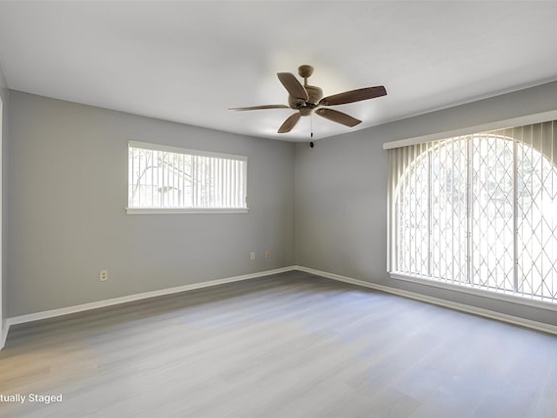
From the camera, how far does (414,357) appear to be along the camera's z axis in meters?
2.30

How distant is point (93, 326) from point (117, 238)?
1.08 m

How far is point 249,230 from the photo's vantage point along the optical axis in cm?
493

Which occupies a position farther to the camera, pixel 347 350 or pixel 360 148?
pixel 360 148

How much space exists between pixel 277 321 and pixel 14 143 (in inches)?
126

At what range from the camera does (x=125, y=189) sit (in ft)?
12.3

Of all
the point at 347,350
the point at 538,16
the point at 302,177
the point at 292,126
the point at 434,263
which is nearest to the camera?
the point at 538,16

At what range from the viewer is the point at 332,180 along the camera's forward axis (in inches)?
193

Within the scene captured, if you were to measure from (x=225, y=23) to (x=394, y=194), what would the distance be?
3.01m

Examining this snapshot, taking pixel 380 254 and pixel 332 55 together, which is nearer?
pixel 332 55

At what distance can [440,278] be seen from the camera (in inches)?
141

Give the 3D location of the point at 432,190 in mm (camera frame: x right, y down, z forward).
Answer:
(1917, -232, 3661)

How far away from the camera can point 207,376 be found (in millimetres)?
2080

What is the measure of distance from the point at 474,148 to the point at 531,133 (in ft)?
1.66

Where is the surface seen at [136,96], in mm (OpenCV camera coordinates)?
(-1501, -1193, 3194)

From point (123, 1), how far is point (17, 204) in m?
2.50

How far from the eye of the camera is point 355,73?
2.58 metres

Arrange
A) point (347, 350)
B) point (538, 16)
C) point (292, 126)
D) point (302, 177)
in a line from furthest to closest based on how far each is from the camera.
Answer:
1. point (302, 177)
2. point (292, 126)
3. point (347, 350)
4. point (538, 16)

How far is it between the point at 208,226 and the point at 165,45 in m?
2.71

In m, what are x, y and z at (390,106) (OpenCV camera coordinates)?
(1.29, -1.18, 3.40)

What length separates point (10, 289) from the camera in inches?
121

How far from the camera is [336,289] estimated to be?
4.24 metres
